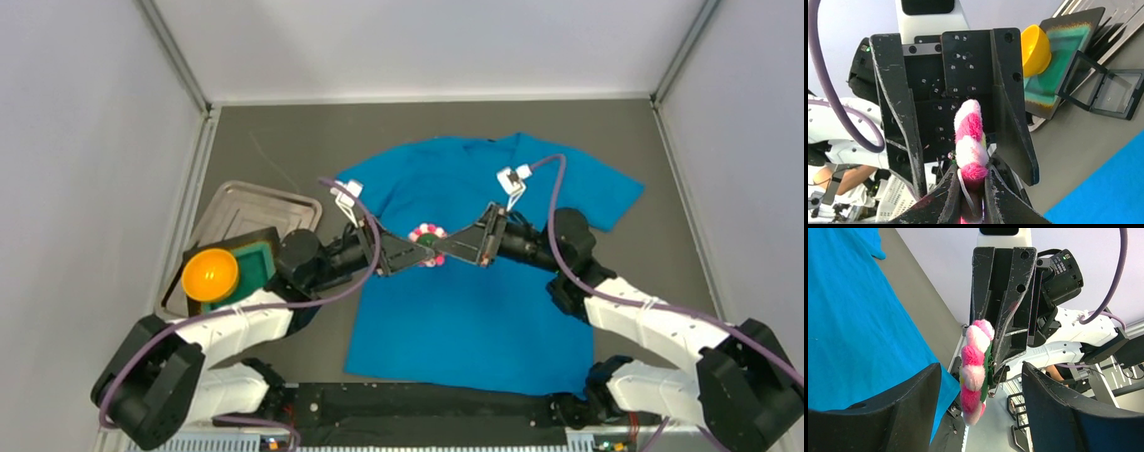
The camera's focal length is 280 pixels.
To reach the small open black box at 1108,90, the hand has to go right.
Relative to the camera, the small open black box at 1108,90 sits at a depth of 40 centimeters.
